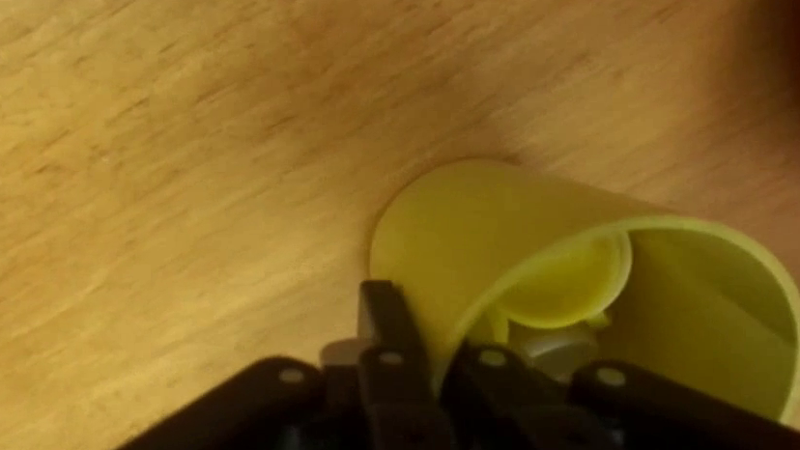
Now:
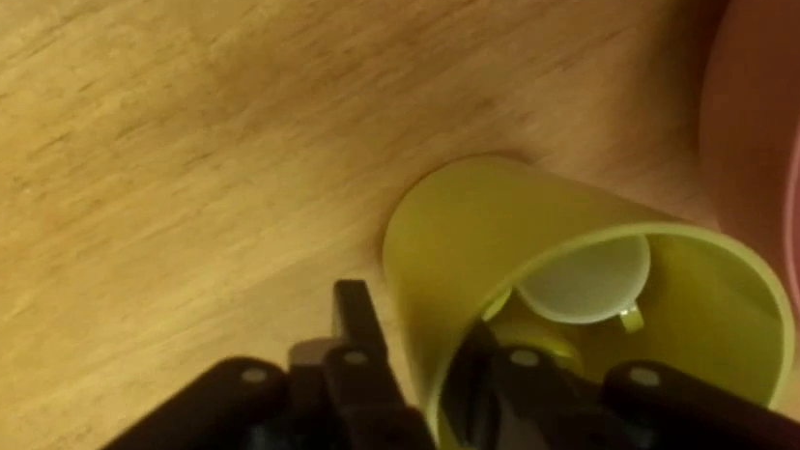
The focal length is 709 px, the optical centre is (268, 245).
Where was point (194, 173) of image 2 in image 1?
[276, 138]
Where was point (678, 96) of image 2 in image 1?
[781, 47]
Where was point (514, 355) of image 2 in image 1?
on the gripper
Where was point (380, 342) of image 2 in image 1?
on the gripper
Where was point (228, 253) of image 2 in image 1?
[309, 224]
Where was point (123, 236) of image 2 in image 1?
[201, 206]
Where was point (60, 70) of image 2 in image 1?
[141, 31]
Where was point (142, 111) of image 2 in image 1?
[224, 73]
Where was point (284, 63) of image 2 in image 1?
[371, 18]
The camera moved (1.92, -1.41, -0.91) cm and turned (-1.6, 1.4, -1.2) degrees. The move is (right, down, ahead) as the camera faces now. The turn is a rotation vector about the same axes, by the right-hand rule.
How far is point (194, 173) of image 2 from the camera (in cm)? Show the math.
Same point in image 1: (276, 138)
Lens distortion: small
Corrected for the turn = (276, 138) rotated by (1.6, -1.4, 1.2) degrees = (261, 118)
Disparity in x = 261 - 194 = 67 px
Pixels from centre = 261 - 268 = -7 px
Depth = (focal length · move right - pixels from centre · move ahead) / disparity = (709 · 1.92 - (-7) · (-0.91)) / 67 = (1361.28 - 6.37) / 67 = 1354.91 / 67 = 20.2 cm
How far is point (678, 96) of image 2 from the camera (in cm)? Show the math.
Same point in image 1: (781, 47)
Lens distortion: small
Corrected for the turn = (781, 47) rotated by (1.6, -1.4, 1.2) degrees = (763, 40)
Disparity in x = 763 - 678 = 85 px
Pixels from centre = 763 - 268 = 495 px
Depth = (focal length · move right - pixels from centre · move ahead) / disparity = (709 · 1.92 - 495 · (-0.91)) / 85 = (1361.28 - (-450.45)) / 85 = 1811.73 / 85 = 21.3 cm
